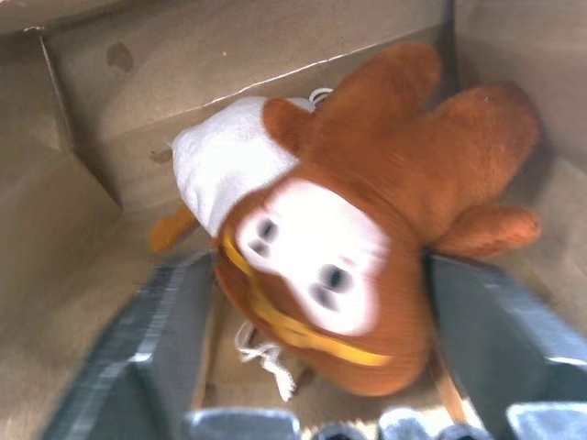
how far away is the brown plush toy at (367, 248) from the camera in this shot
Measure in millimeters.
Roughly 91 millimeters

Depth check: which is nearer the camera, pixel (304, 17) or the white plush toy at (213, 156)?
The white plush toy at (213, 156)

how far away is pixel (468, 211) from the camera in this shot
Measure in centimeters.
Roughly 10.8 centimeters

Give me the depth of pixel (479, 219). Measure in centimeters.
Roughly 10.6 centimeters

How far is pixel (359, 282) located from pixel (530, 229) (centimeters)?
Roughly 5.4 centimeters

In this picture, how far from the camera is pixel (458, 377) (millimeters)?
Roughly 89 millimeters

